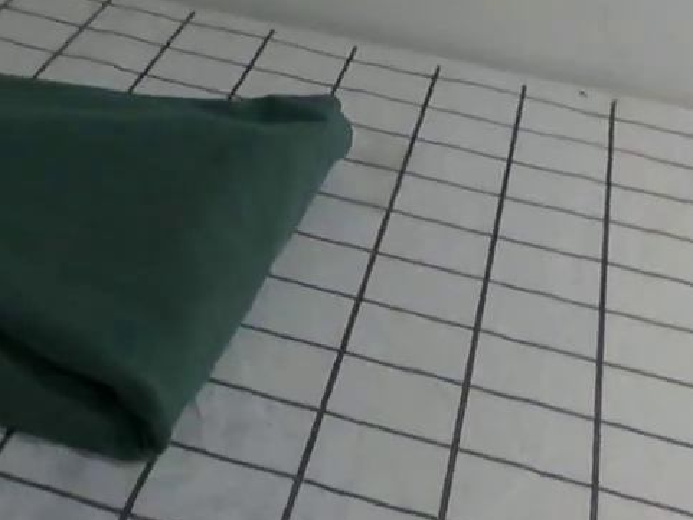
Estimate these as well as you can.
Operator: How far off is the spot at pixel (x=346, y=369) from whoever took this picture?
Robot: about 19.1 inches
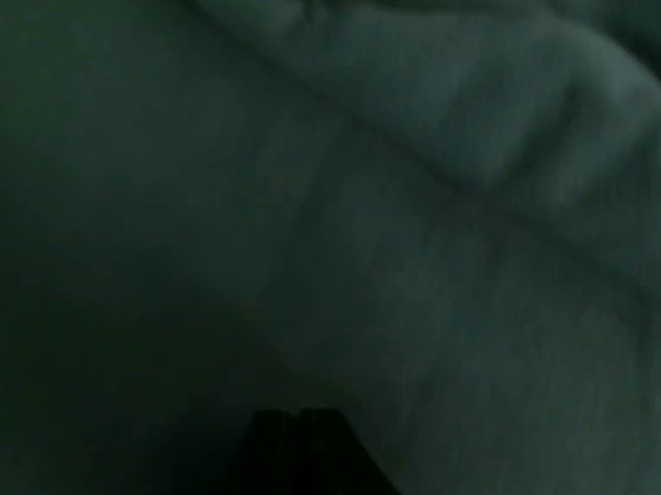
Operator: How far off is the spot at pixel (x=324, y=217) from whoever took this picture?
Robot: about 5.1 inches
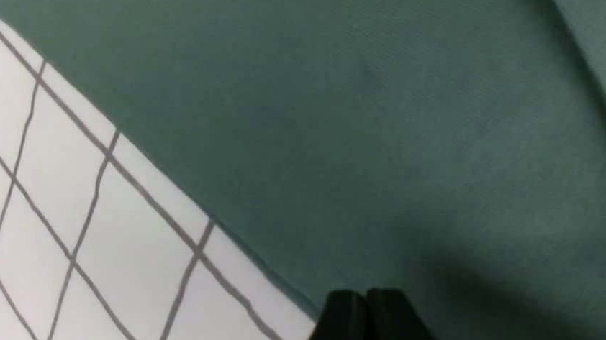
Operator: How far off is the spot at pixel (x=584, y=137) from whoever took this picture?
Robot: about 4.1 inches
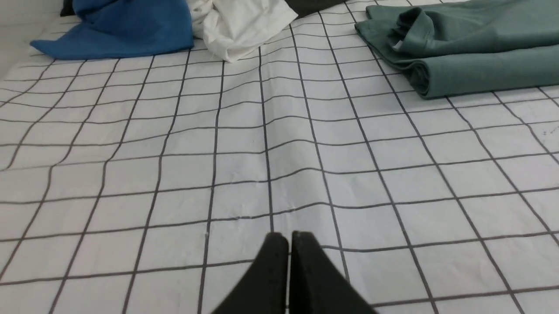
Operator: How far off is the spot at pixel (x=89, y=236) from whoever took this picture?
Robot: about 11.6 inches
